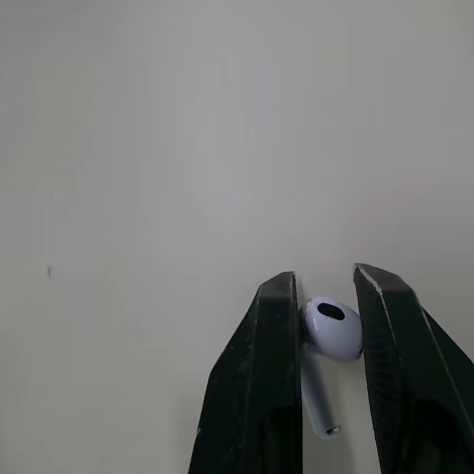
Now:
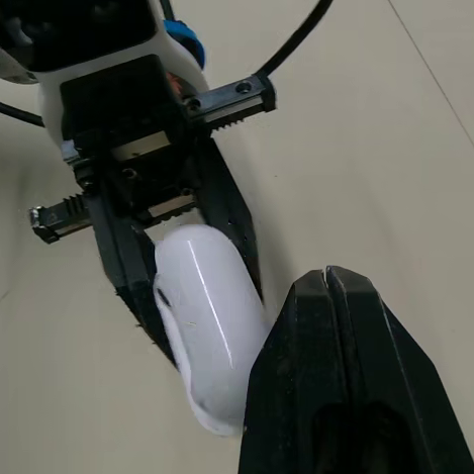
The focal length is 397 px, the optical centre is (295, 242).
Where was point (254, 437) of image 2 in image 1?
on the gripper
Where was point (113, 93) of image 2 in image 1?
moved
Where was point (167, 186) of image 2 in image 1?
out of view
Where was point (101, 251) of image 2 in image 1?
moved
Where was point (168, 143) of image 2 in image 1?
moved
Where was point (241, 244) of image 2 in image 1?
moved
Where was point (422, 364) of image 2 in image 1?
on the gripper
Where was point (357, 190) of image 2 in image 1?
out of view
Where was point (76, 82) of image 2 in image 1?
out of view
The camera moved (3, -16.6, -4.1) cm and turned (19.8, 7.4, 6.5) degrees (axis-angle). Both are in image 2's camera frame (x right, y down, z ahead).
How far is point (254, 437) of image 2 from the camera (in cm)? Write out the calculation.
Match in image 1: it moves with the camera, so can't triangulate
Depth by eye ≈ 5.6 cm
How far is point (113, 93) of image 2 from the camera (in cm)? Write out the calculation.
Match in image 1: it moved, so can't triangulate
Depth by eye ≈ 12.9 cm
